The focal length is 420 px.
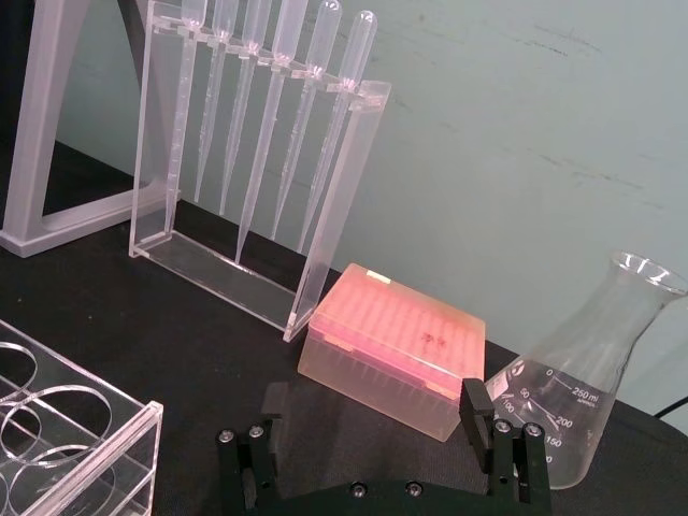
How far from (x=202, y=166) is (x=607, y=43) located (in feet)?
1.686

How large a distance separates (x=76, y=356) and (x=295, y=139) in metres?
0.193

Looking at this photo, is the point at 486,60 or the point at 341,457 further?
the point at 486,60

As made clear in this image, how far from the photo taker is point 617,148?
0.558 m

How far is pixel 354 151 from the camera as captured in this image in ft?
0.858

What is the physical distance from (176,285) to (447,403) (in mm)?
219

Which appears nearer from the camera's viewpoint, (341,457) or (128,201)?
(341,457)

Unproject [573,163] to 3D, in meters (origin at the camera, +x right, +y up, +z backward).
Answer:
(0.317, 0.131, -0.579)

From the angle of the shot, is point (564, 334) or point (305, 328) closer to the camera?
point (564, 334)

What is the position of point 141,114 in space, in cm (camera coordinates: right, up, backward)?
(-13.9, 10.0, -29.0)

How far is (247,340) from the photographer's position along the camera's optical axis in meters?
0.303

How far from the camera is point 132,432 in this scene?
0.138 m

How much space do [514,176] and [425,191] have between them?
13.3 cm

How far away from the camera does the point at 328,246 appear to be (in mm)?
303

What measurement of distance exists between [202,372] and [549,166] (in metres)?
0.537

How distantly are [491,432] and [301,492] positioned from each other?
0.124m

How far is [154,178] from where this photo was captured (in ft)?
1.050

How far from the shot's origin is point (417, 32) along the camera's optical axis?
58.2cm

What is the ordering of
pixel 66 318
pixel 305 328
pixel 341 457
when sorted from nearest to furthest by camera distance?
1. pixel 341 457
2. pixel 66 318
3. pixel 305 328

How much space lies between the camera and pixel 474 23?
1.812ft

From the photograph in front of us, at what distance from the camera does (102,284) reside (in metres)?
0.310

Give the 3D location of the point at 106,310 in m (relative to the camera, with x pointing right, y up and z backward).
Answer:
(-0.163, -0.035, -0.290)

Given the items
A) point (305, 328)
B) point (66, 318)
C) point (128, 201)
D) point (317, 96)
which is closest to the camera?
point (66, 318)
